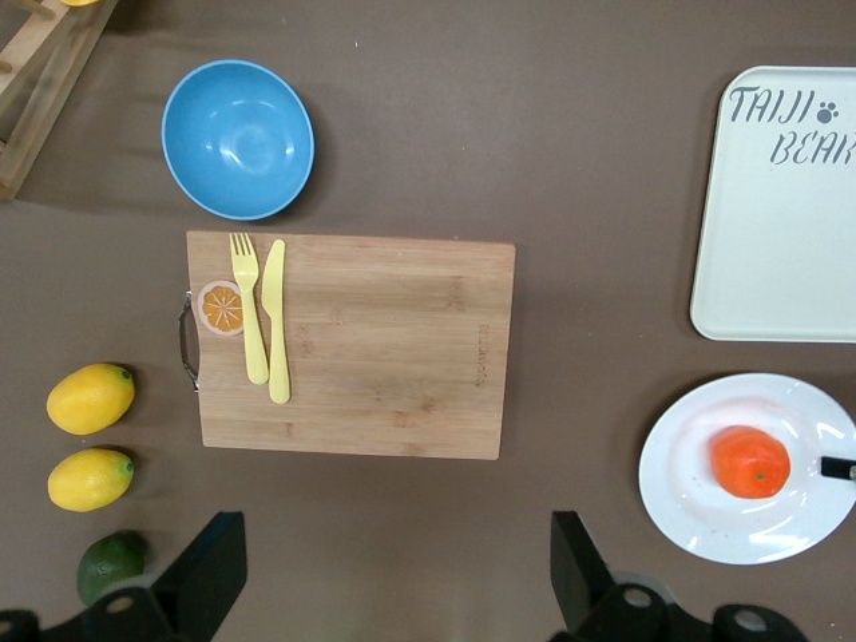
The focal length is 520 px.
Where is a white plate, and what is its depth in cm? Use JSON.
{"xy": [714, 524], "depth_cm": 60.5}
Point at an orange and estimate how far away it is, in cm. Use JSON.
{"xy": [751, 462], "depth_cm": 53.4}
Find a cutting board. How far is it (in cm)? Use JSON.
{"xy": [396, 321], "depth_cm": 53.3}
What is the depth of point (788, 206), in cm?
51.4
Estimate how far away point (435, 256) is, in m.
0.516
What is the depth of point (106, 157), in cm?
50.4
